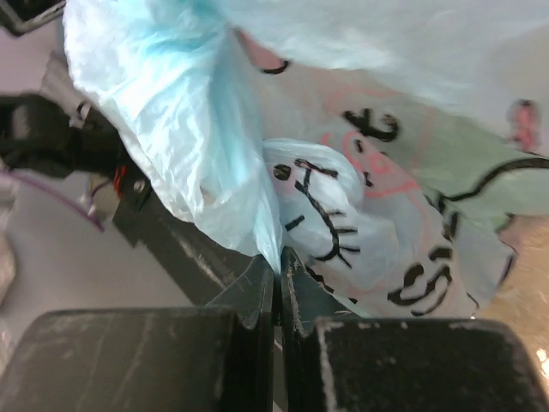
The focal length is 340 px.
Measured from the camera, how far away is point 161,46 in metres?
0.136

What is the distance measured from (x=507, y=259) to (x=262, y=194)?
0.204 meters

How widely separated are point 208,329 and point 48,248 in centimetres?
69.7

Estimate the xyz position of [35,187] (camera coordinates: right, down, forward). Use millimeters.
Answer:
(-467, -45, 634)

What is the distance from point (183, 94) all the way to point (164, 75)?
1.1 cm

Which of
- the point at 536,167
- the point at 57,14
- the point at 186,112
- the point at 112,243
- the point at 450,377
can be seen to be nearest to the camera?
the point at 450,377

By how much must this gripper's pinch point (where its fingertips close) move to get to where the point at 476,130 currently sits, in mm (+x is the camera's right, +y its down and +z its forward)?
(144, -77, 95)

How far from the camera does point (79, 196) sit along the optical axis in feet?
1.795

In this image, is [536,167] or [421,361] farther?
[536,167]

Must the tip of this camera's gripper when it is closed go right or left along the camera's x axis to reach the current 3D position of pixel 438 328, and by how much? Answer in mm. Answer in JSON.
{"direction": "right", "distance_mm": 17}

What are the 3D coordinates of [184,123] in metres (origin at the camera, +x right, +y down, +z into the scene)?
(-0.038, -0.034, 0.131)

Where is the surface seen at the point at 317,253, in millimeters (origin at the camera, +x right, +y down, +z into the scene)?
(15, 18, 141)

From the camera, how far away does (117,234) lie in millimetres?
483

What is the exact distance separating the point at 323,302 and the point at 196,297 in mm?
339

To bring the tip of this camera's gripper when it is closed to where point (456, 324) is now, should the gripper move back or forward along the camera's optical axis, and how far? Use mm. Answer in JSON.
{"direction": "back", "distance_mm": 116}

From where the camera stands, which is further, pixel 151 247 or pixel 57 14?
pixel 151 247

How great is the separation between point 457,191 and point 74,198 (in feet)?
1.855

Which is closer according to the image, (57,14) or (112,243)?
(57,14)

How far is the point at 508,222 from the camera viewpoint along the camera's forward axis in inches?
9.50

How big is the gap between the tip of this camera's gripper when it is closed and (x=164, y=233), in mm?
318

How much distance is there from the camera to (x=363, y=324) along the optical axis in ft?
0.108

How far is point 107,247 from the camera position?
0.497m

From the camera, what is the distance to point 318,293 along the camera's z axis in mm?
91

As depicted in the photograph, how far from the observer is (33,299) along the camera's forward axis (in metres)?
0.618

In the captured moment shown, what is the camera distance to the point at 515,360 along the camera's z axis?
1.21 inches

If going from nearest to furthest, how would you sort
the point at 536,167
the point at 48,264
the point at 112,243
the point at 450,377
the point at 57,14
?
the point at 450,377 → the point at 57,14 → the point at 536,167 → the point at 112,243 → the point at 48,264

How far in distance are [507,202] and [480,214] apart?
0.061 ft
